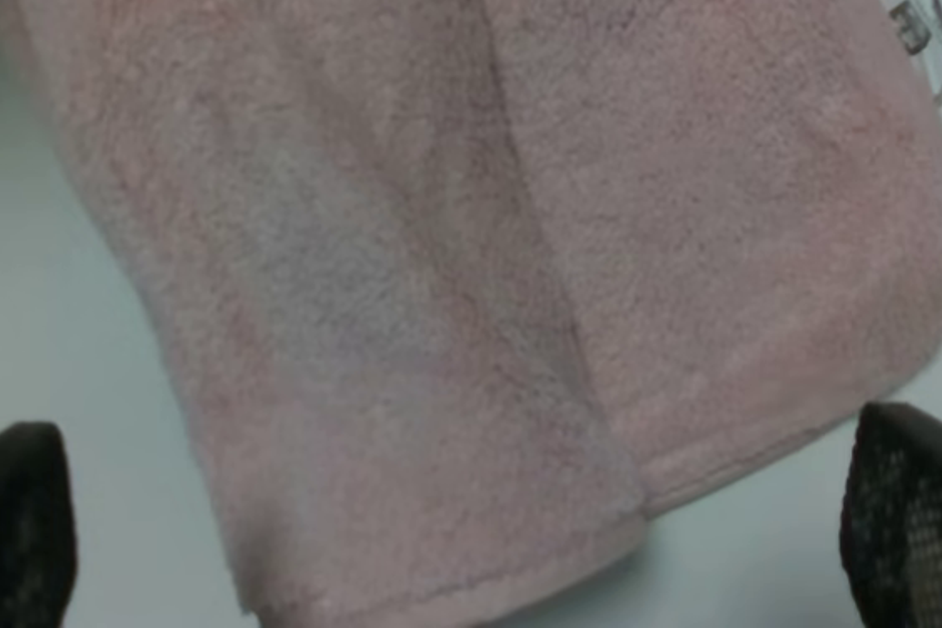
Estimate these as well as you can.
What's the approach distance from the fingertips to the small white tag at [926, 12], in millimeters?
approximately 113 mm
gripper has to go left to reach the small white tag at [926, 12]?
no
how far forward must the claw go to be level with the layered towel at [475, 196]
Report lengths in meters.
approximately 0.085 m
